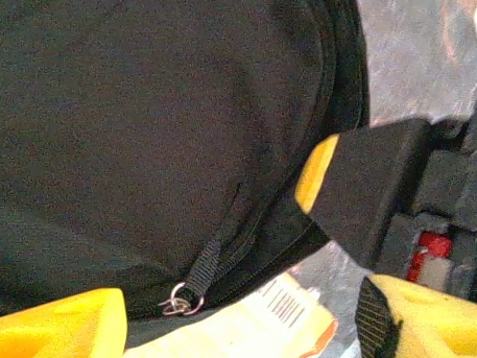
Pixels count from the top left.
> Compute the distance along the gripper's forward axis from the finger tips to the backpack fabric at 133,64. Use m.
0.171 m or so.
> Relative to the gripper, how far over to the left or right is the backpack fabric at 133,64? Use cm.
From here, 6.5 cm to the left.
